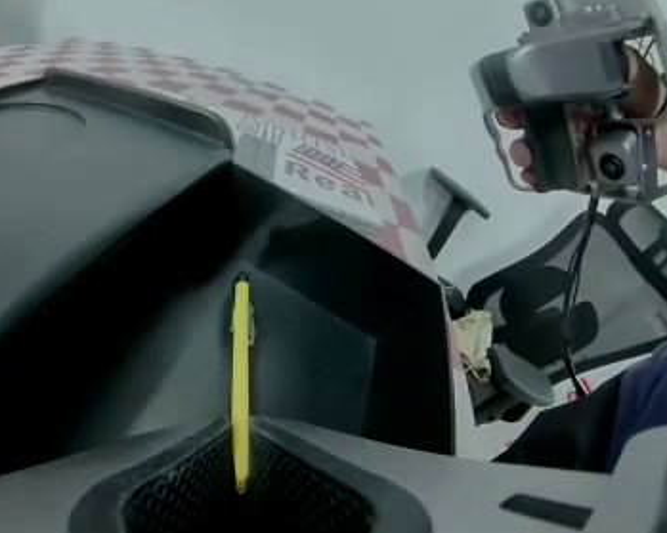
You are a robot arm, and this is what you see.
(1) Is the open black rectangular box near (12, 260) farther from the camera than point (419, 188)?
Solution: No.
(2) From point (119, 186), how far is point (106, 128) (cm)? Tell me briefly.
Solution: The distance separating point (119, 186) and point (106, 128) is roughly 5 cm.
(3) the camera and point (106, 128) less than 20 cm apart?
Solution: Yes.
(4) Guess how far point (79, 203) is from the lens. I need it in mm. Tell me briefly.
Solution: In this image, the depth of point (79, 203) is roughly 64 mm.
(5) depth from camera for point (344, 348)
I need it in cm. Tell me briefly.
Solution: Point (344, 348) lies at roughly 18 cm from the camera.
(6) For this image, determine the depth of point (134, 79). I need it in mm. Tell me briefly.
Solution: Seen from the camera, point (134, 79) lies at a depth of 357 mm.
